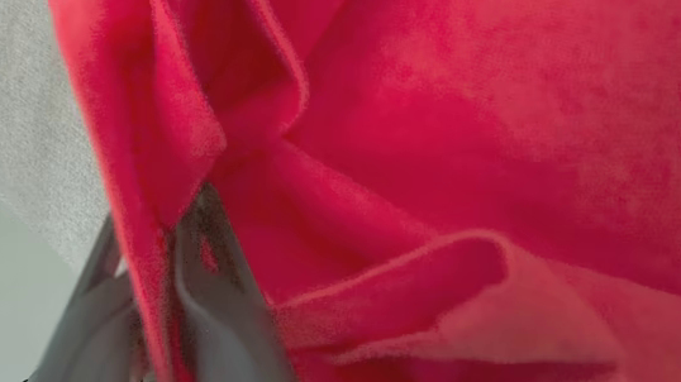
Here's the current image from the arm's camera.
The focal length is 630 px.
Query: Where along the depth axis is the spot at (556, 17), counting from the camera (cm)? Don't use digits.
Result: Seventeen centimetres.
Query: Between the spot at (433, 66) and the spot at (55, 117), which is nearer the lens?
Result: The spot at (433, 66).
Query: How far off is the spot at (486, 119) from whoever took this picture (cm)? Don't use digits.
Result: Seventeen centimetres.
